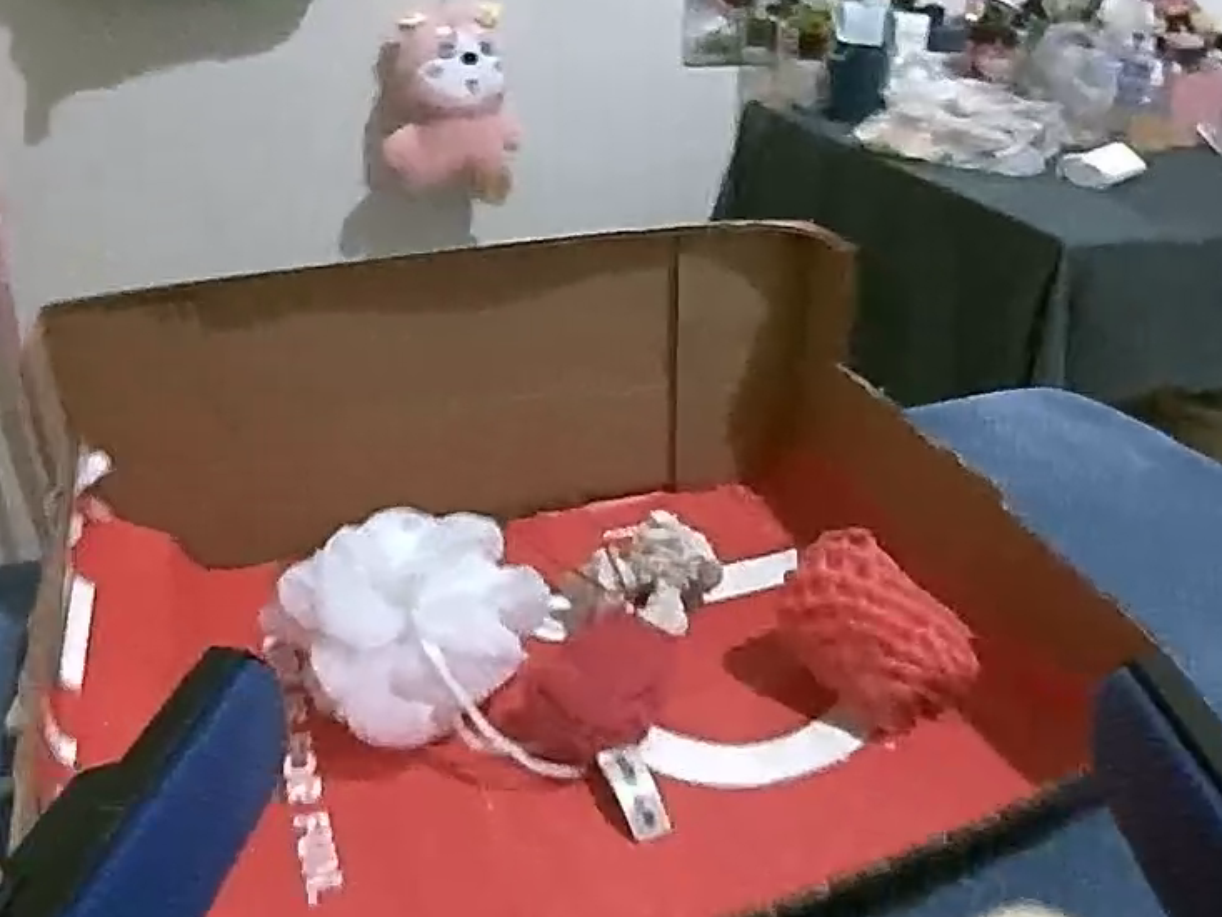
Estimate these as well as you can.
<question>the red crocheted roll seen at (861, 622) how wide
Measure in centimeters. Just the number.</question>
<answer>5.1</answer>
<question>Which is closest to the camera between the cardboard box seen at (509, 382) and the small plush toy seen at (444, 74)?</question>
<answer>cardboard box</answer>
